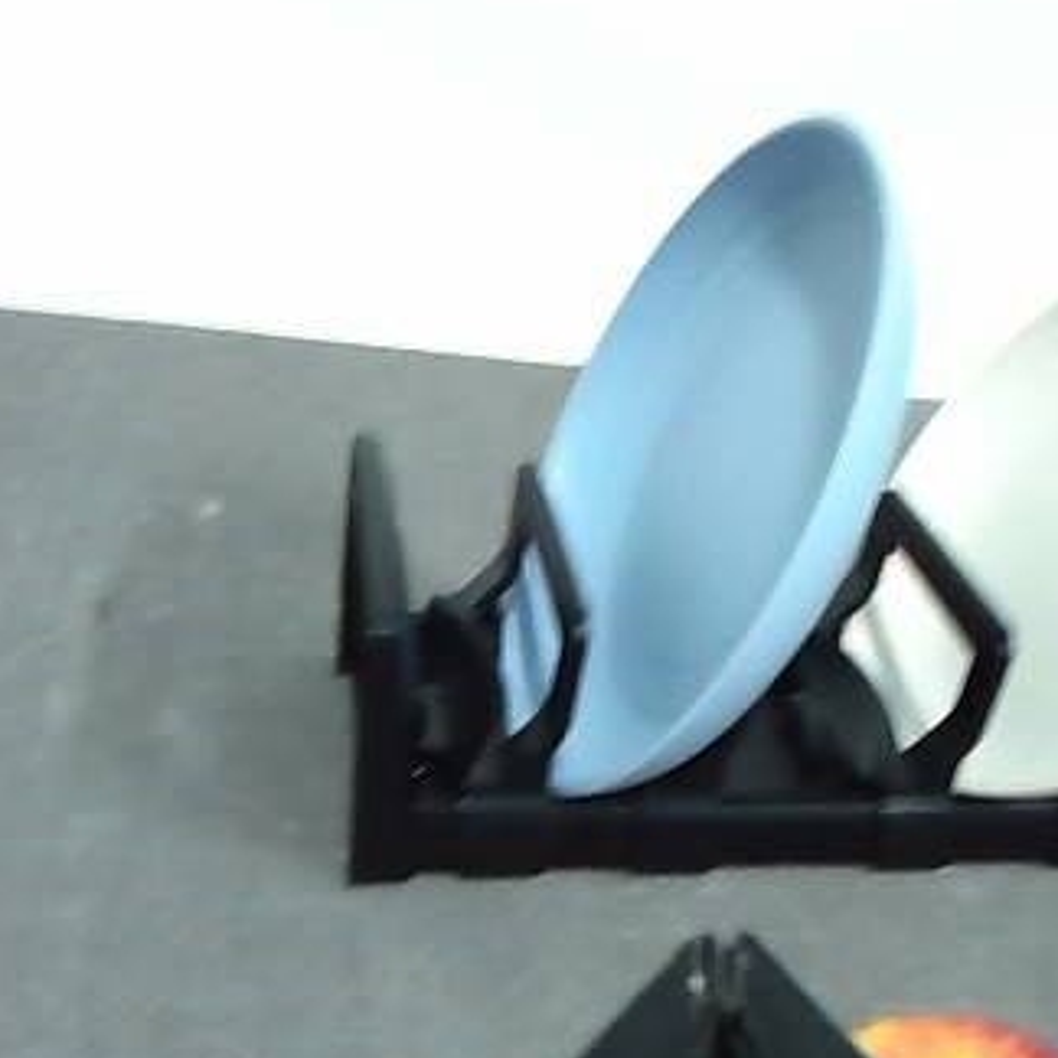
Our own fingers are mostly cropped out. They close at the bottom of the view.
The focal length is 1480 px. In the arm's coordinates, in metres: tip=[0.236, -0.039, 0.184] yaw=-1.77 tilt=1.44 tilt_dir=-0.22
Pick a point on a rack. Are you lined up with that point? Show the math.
Rack: at (808, 782)
Spot straight below the gripper: below the image
Offset right in the image ≈ 0.056 m
Offset up in the image ≈ 0.304 m
Image right, in the arm's axes = (cos(yaw), sin(yaw)) = (cos(-1.77), sin(-1.77)) = (-0.198, -0.980)
Image up, in the arm's axes = (-sin(yaw), cos(yaw)) = (0.980, -0.198)
Move = offset right · image right + offset up · image up = 0.056 · (-0.198, -0.980) + 0.304 · (0.980, -0.198) = (0.287, -0.115) m
New position = tip + move = (0.236, -0.039) + (0.287, -0.115) = (0.523, -0.154) m
Length of the move = √(0.287² + (-0.115)²) = 0.309 m
Lined up (within 0.02 m)? 0.309 ≥ 0.02, so no
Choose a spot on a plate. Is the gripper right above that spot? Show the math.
Plate: at (720, 452)
Spot straight below the gripper: below the image
Offset right in the image ≈ 0.010 m
Offset up in the image ≈ 0.336 m
Image right, in the arm's axes = (cos(yaw), sin(yaw)) = (cos(-1.77), sin(-1.77)) = (-0.198, -0.980)
Image up, in the arm's axes = (-sin(yaw), cos(yaw)) = (0.980, -0.198)
Move = offset right · image right + offset up · image up = 0.010 · (-0.198, -0.980) + 0.336 · (0.980, -0.198) = (0.327, -0.076) m
New position = tip + move = (0.236, -0.039) + (0.327, -0.076) = (0.563, -0.115) m
Length of the move = √(0.327² + (-0.076)²) = 0.336 m
Lined up (within 0.02 m)? 0.336 ≥ 0.02, so no
